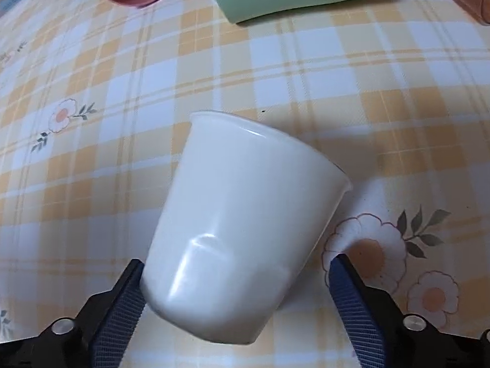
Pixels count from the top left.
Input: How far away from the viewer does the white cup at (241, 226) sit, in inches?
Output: 3.4 in, roughly.
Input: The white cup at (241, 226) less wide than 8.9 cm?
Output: Yes
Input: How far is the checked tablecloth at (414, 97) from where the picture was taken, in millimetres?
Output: 138 mm, roughly.
